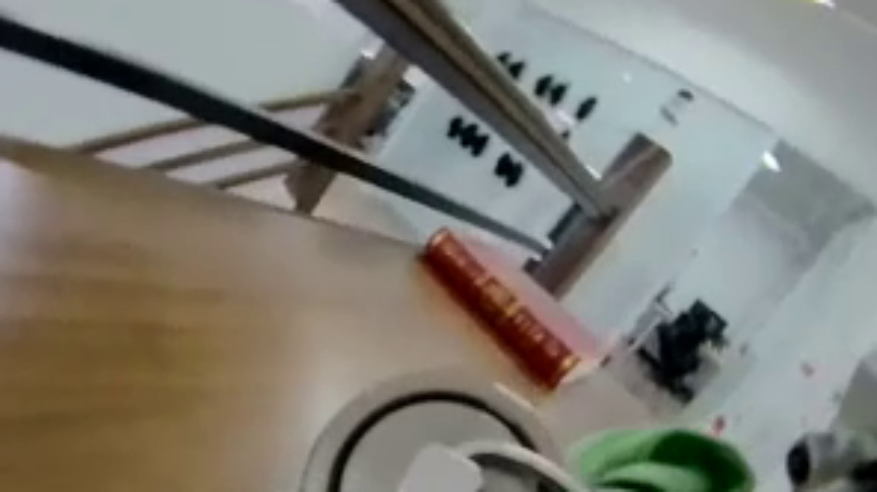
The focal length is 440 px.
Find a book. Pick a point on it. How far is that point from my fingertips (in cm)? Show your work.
Where the fingertips would meet: at (455, 488), depth ≈ 11.0 cm
Book: at (528, 321), depth ≈ 52.8 cm
Forward = object depth - fingertip depth = 52.8 - 11.0 = 41.8 cm
Right of the fingertips ≈ 11.7 cm
Down from the fingertips ≈ -0.7 cm
Distance = √(forward² + right² + down²) = √(41.8² + 11.7² + (-0.7)²) = 43.4 cm
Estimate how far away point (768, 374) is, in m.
3.83
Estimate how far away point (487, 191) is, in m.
3.71
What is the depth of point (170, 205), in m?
0.32
